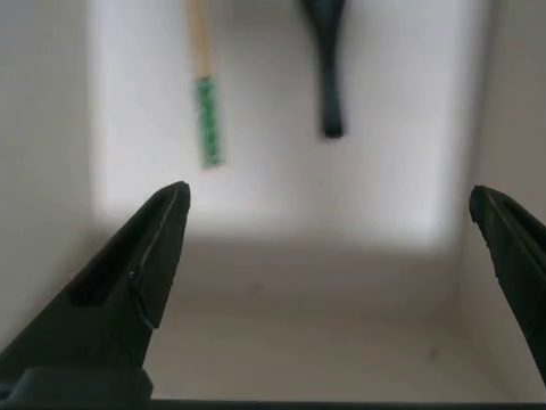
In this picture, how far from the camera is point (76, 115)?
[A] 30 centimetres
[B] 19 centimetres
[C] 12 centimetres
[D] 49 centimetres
[A] 30 centimetres
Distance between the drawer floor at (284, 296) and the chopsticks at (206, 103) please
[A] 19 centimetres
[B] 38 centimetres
[A] 19 centimetres
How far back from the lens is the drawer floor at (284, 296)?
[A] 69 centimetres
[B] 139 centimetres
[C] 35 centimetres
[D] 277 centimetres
[C] 35 centimetres
